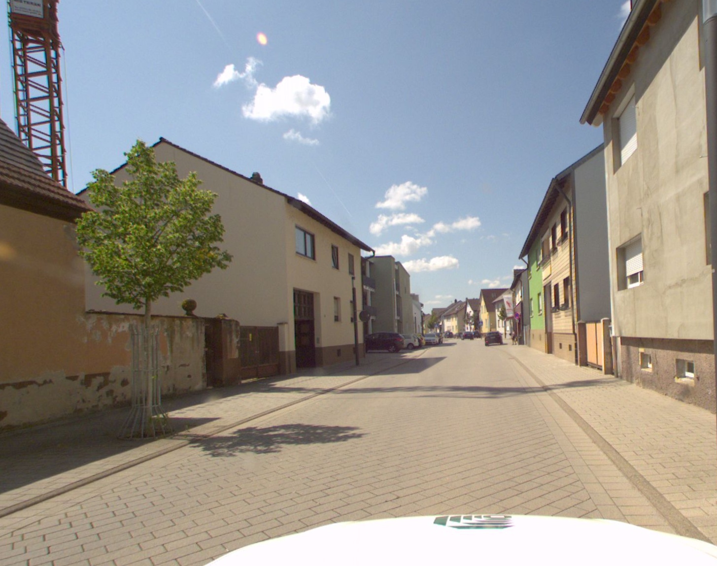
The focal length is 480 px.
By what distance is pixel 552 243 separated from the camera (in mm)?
22637

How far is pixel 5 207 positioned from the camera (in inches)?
399

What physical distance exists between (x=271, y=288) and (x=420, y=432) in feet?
49.7

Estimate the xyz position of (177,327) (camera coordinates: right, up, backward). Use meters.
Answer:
(-4.68, -1.25, -14.32)

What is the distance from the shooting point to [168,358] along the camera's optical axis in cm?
1380

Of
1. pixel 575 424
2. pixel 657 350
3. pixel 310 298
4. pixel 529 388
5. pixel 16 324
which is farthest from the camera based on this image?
pixel 310 298

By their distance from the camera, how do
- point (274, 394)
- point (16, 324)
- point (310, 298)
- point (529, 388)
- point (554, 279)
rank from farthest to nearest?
point (310, 298) → point (554, 279) → point (274, 394) → point (529, 388) → point (16, 324)

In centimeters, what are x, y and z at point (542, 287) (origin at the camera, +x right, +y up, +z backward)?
(1105, -19, -2713)

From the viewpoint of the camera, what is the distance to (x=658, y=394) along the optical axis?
8204 mm

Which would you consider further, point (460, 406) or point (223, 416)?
point (223, 416)

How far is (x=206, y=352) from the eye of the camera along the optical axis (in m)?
16.0

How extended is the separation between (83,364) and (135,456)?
200 inches

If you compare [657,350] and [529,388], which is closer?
[657,350]

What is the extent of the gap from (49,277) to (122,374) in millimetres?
2632

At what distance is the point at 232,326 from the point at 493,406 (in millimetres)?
10328

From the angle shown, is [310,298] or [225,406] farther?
[310,298]

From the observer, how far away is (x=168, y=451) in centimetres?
716

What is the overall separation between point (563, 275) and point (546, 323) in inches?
297

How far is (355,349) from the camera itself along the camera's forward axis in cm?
3003

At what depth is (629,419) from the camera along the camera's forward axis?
6440 millimetres

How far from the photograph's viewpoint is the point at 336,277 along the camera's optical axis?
27197 millimetres

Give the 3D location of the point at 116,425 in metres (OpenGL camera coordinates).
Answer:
(-4.18, -2.57, -9.52)

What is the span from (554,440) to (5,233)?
9941 millimetres
